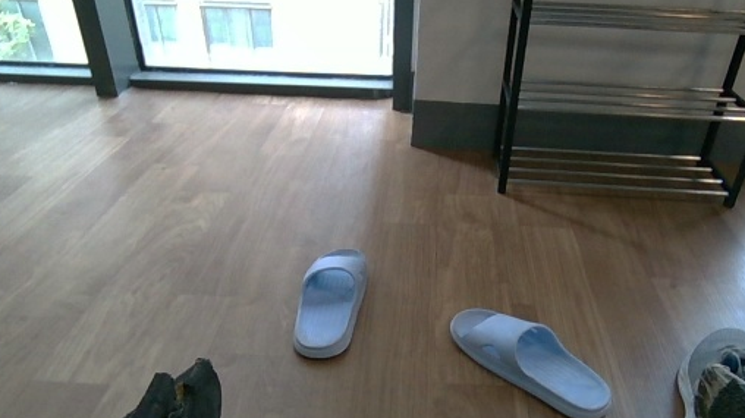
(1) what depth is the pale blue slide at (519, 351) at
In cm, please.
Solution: ~76.4 cm
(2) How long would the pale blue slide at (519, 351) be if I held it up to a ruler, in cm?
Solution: ~23.2 cm
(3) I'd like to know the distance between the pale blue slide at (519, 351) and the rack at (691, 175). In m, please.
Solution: ~0.797 m
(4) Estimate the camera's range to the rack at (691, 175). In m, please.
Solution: ~1.305 m
